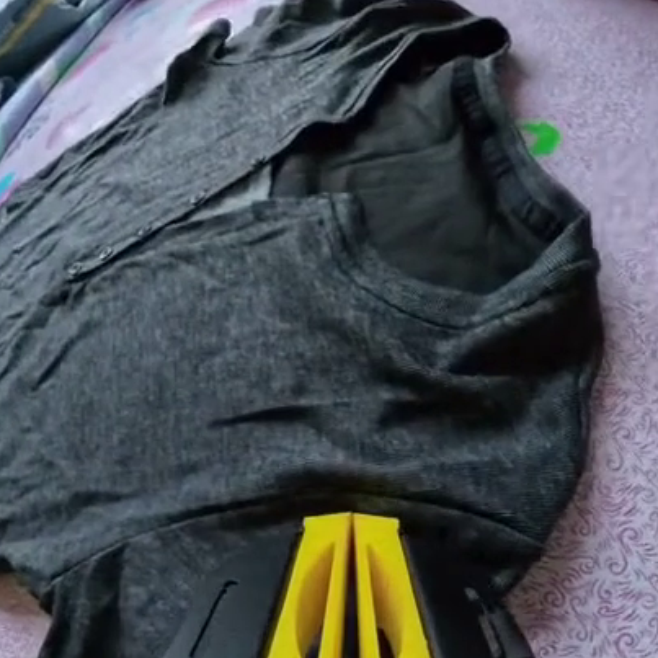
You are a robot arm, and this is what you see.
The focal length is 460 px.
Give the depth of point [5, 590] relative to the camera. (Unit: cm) 25.3 centimetres
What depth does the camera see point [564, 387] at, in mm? 169 millimetres
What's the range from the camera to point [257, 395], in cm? 21.7 centimetres
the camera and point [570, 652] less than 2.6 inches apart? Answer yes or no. no
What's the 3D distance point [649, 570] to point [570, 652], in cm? 4.3 centimetres
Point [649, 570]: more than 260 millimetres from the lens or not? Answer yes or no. no
